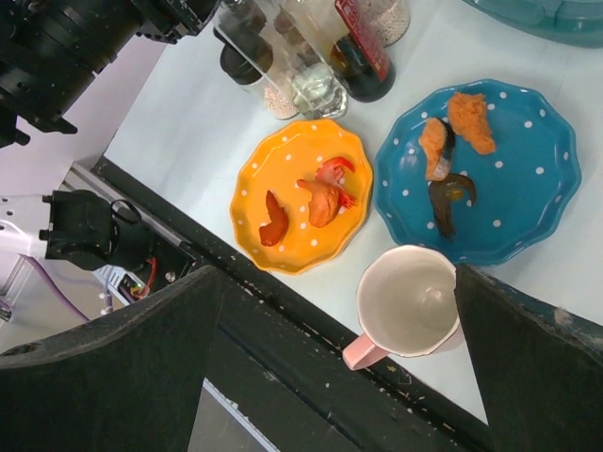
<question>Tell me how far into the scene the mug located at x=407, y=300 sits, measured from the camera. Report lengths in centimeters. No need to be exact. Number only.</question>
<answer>37</answer>
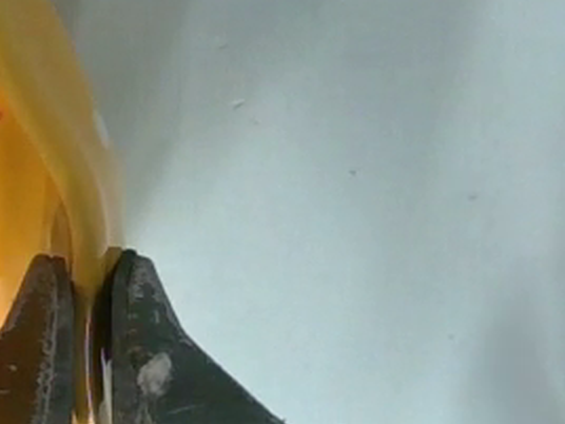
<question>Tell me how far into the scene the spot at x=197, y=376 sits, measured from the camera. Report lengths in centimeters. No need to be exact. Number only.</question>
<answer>9</answer>
